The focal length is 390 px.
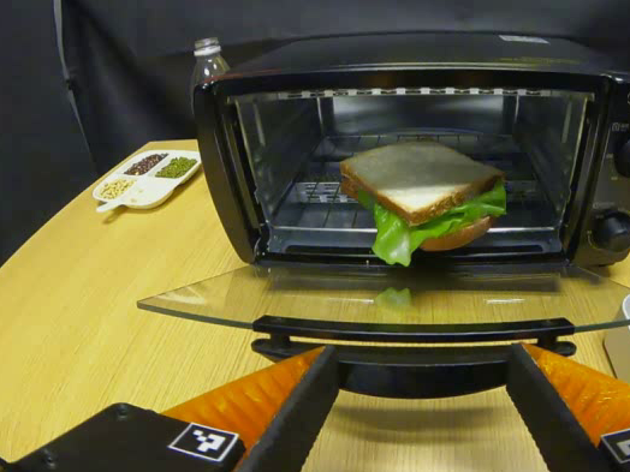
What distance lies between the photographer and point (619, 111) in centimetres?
16.1

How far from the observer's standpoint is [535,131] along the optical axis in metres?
0.295

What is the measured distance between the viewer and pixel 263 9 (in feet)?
1.727

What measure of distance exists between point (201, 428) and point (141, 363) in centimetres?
23.3

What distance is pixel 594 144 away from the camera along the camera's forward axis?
0.185m

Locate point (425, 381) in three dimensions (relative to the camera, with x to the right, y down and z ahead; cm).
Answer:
(3.7, 6.4, 13.2)

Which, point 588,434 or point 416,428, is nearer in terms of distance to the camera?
point 588,434

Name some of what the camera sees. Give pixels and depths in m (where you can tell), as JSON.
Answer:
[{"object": "wooden table", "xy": [63, 326]}, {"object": "oven door", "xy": [405, 299]}, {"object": "sandwich", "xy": [421, 196], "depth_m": 0.246}]

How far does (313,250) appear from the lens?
1.003 feet

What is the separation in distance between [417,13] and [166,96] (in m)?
0.490

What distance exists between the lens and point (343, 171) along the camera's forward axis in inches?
11.97

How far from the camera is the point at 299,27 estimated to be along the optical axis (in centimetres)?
53.1

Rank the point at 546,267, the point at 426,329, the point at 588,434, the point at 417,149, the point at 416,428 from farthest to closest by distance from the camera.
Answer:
the point at 417,149, the point at 546,267, the point at 416,428, the point at 426,329, the point at 588,434

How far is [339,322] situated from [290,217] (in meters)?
0.177

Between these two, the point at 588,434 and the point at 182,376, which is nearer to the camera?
the point at 588,434

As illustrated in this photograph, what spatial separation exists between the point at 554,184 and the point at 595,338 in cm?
14.0

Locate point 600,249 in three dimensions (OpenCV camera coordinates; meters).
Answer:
(0.206, 0.018, 0.225)

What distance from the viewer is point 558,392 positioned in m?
0.093
